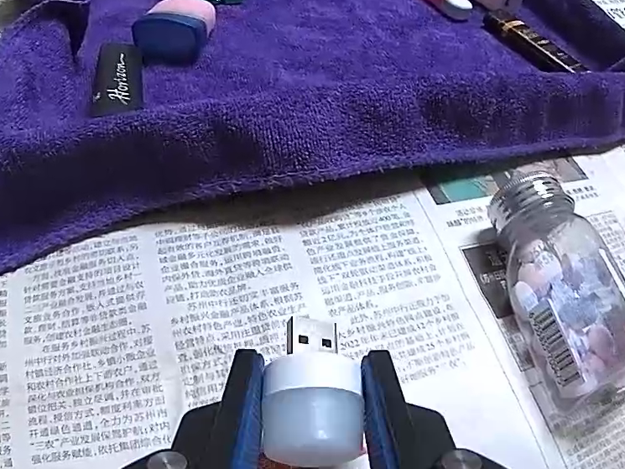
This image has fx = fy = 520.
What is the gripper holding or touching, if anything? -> The gripper is holding a small white USB light.
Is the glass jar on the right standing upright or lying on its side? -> Lying on its side
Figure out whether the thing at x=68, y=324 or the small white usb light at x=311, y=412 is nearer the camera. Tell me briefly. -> The small white usb light is closer.
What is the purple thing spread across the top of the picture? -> A purple towel
